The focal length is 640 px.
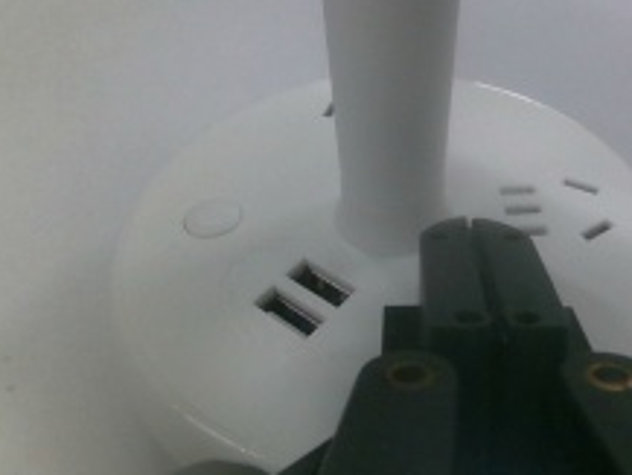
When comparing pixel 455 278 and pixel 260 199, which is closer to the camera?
pixel 455 278

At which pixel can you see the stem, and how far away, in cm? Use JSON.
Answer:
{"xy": [394, 50], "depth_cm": 8.2}

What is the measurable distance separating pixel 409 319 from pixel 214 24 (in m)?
0.207

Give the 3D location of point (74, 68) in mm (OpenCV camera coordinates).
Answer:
(-86, -61, 244)

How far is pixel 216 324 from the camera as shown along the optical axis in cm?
11.7

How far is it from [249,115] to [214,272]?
5.3 cm

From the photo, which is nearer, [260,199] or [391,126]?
[391,126]

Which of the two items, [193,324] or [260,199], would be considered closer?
[193,324]

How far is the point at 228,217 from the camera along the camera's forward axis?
5.36 inches

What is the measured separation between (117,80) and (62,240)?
8.0 cm

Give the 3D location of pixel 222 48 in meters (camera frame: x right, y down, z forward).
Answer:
(-0.034, -0.072, 0.247)

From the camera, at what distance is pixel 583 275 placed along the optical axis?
0.376 ft

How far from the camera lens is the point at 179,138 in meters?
0.209

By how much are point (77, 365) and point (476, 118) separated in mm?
109

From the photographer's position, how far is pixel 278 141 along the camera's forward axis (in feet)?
0.503

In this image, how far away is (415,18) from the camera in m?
0.084

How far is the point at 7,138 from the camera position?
0.217 metres

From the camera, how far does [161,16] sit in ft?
0.884
